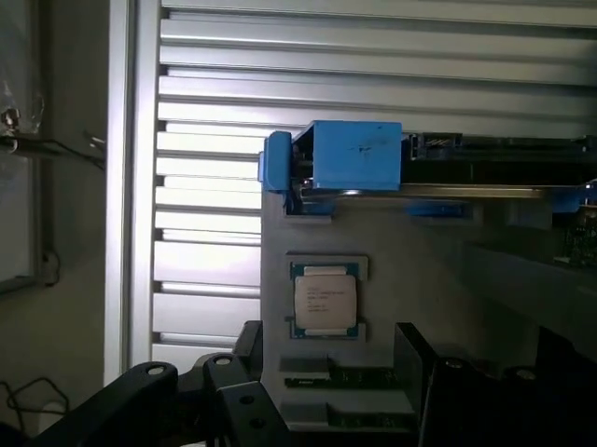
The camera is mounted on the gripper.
the spot at pixel (x=22, y=207) distance from viewpoint: 96.8 cm
the spot at pixel (x=409, y=264) distance from viewpoint: 26.2 cm
the spot at pixel (x=278, y=90) or the spot at pixel (x=15, y=363) farther away: the spot at pixel (x=15, y=363)
distance the spot at pixel (x=424, y=48) to the spot at pixel (x=480, y=233): 13.8 cm
depth reading for the spot at pixel (x=424, y=48): 26.1 cm
the spot at pixel (x=147, y=290) z distance from camera: 27.6 cm
Euclidean distance the spot at pixel (x=278, y=90) to the spot at pixel (x=147, y=290): 17.7 cm
